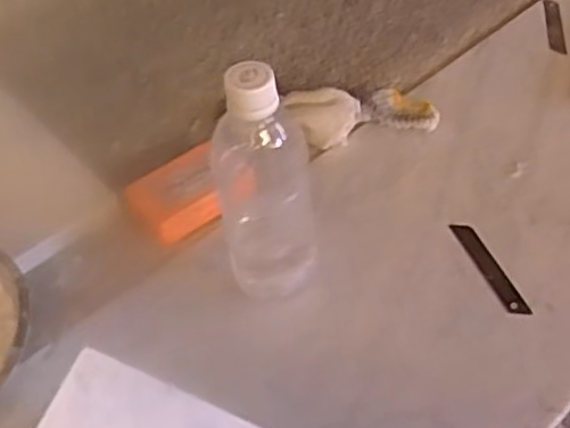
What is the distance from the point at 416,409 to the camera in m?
0.539

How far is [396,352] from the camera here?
1.852 feet

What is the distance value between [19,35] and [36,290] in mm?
344

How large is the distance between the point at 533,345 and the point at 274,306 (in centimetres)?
19.3

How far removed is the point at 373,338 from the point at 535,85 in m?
0.326

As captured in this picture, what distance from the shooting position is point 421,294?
59.2 centimetres

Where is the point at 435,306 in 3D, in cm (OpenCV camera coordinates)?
(11.6, 7.1, 58.5)

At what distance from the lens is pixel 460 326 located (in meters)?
0.572

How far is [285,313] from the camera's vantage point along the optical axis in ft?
1.916

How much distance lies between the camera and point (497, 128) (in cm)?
70.0

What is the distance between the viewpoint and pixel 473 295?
1.935ft

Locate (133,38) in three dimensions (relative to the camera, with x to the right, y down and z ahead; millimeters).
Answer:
(-158, -189, 842)

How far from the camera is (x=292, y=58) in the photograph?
79.9 cm

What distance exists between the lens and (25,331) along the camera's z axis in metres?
0.548

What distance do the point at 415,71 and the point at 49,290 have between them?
1.308 feet

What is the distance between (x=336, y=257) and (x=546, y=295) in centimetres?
16.8

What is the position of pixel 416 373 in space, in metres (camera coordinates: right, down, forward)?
(0.096, 0.114, 0.553)
